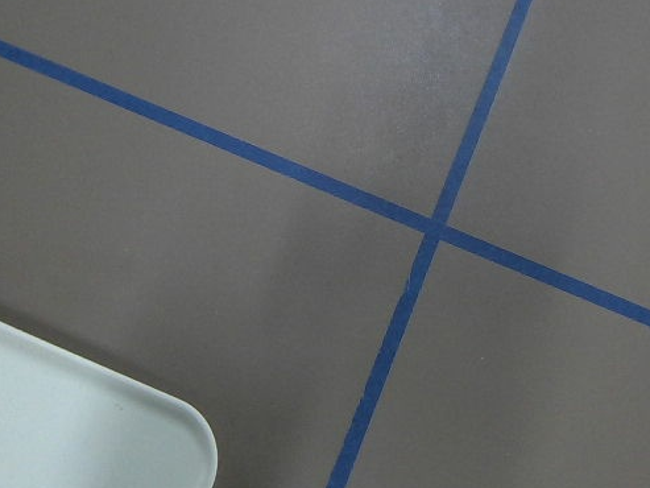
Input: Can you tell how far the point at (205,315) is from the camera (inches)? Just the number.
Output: 14.3
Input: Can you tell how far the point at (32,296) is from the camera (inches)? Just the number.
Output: 14.2
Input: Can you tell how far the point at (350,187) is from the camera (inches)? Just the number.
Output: 14.9
